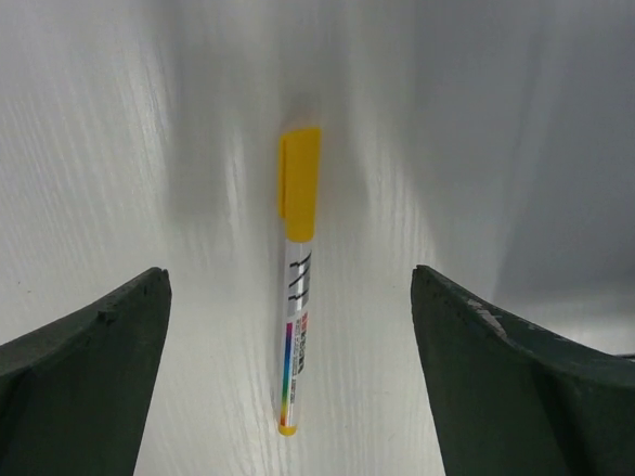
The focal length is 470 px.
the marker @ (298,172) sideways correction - 0.3 centimeters right
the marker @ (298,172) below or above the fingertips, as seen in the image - above
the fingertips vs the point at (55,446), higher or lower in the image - higher
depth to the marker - 16.2 centimeters
